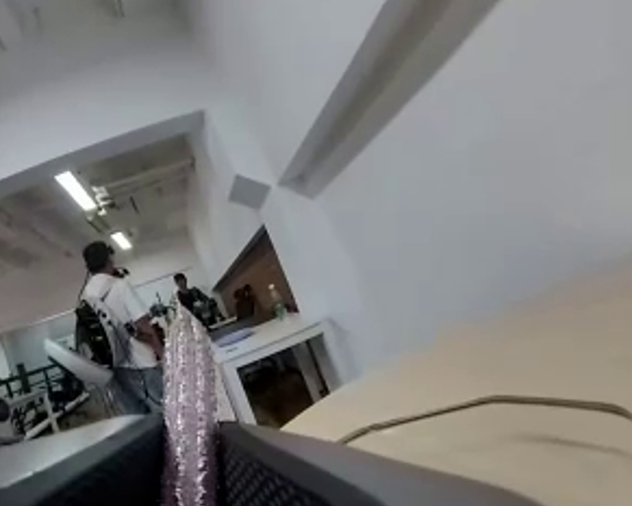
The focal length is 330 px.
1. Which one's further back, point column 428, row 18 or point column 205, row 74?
point column 205, row 74
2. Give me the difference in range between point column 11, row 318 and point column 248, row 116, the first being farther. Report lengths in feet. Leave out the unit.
6.9
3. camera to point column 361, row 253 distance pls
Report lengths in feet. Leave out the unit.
5.3
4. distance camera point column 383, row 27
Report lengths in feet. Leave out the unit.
2.8
